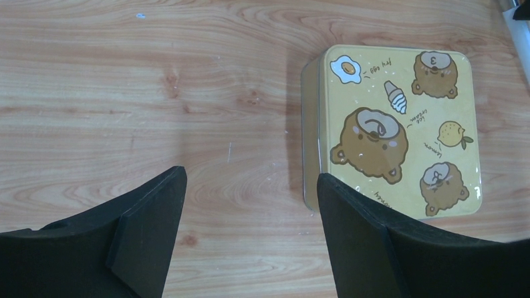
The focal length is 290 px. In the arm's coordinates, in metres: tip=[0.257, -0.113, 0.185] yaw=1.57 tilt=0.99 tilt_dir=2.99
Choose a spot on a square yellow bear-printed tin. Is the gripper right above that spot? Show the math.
Square yellow bear-printed tin: pixel (389, 122)
Spot straight below the gripper: (216, 171)
Gap right in the image ≈ 0.171 m
Gap up in the image ≈ 0.053 m
Image right, in the arm's axes = (cos(yaw), sin(yaw)) = (cos(1.57), sin(1.57)) = (0.001, 1.000)
Image up, in the arm's axes = (-sin(yaw), cos(yaw)) = (-1.000, 0.001)
Move = gap right * image right + gap up * image up = 0.171 * (0.001, 1.000) + 0.053 * (-1.000, 0.001) = (-0.053, 0.171) m
Goal = tip + move = (0.257, -0.113) + (-0.053, 0.171) = (0.204, 0.058) m
Length of the move = sqrt((-0.053)^2 + 0.171^2) = 0.179 m
Lined up (within 0.02 m)? 0.179 >= 0.02, so no
